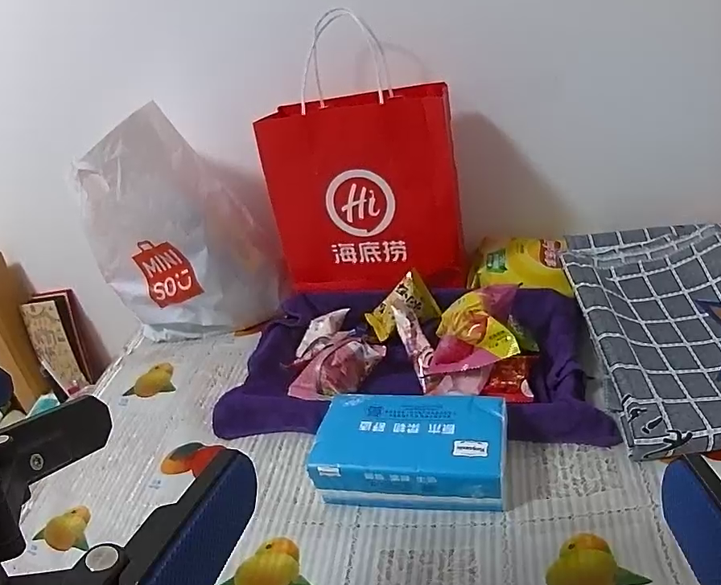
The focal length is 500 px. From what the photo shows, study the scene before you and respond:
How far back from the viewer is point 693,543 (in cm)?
7.9

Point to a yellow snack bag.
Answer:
(515, 263)

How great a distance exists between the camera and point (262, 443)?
48.4 cm

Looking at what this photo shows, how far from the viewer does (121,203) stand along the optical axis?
554 millimetres

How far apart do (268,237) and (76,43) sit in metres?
0.494

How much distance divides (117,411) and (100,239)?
22.7 cm

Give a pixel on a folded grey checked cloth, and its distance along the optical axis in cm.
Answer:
(700, 331), 44.8 cm

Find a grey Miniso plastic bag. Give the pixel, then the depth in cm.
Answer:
(169,251), 60.9 cm

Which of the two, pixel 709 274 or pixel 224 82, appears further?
pixel 224 82

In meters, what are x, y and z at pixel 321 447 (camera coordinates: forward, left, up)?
(0.388, 0.034, -0.124)

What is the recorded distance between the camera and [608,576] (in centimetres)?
27.9

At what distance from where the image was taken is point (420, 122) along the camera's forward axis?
1.674ft

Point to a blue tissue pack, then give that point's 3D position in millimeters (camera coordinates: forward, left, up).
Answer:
(410,452), at (363, -36, -122)

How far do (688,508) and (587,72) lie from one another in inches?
24.37

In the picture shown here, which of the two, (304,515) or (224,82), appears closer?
(304,515)

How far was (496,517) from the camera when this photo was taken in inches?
13.98

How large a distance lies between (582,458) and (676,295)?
0.259 metres

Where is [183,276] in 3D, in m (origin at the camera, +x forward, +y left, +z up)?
(0.629, 0.237, 0.023)

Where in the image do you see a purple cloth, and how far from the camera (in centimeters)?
[257, 403], 48.8 centimeters

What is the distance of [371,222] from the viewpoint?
1.940 ft

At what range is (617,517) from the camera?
322mm

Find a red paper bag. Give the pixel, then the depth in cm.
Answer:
(362, 194), 57.6 cm

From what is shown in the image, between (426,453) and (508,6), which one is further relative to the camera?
(508,6)
